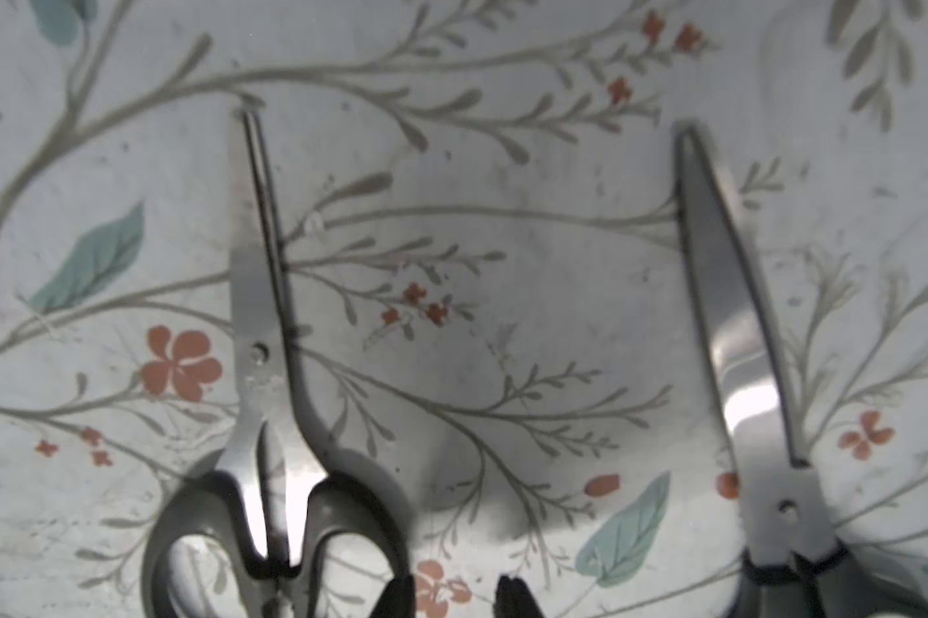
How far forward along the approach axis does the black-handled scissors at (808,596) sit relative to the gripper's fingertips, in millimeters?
9 millimeters
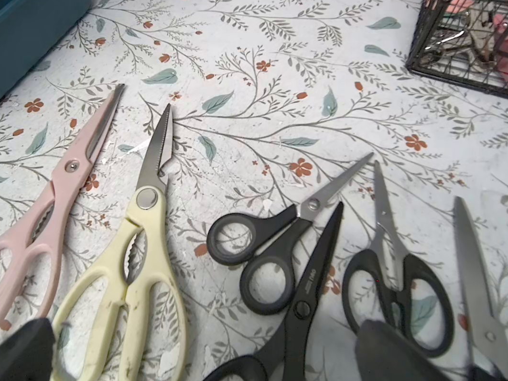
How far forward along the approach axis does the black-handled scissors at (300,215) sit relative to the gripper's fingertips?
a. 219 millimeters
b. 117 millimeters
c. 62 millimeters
b
